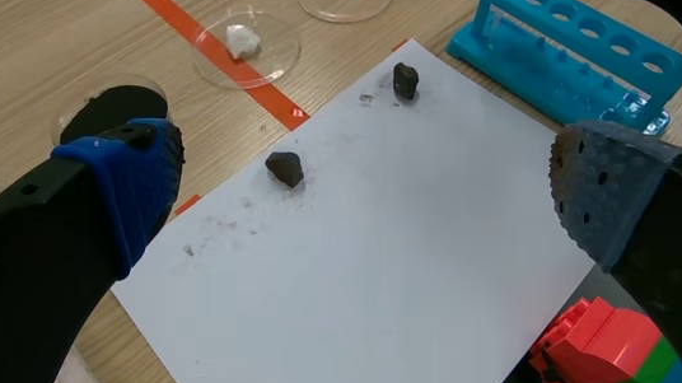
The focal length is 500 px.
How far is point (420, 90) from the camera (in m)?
0.393
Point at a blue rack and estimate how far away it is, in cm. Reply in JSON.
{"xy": [568, 82], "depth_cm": 37.6}
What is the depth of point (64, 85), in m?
0.407
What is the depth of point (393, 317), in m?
0.295
